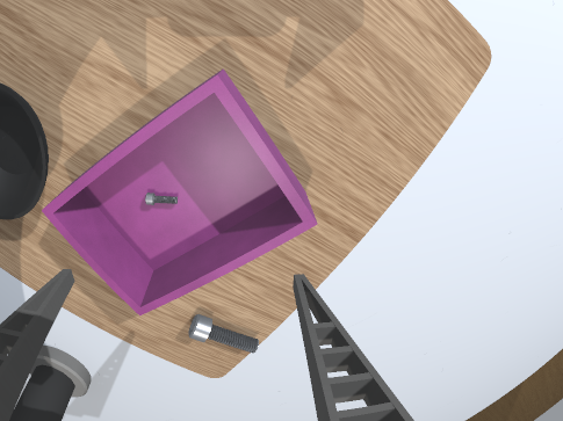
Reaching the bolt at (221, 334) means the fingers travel 0.7 cm to the right, 16.8 cm down and 12.5 cm forward.
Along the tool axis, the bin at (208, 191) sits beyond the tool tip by 13.9 cm.
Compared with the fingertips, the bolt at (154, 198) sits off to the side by 4.0 cm to the left.
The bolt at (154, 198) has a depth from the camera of 25.5 cm.
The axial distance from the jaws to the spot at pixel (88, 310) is 14.6 cm.
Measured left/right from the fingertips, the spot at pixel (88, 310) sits 13.2 cm to the left.
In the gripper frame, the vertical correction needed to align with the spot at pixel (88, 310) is 16.6 cm down.
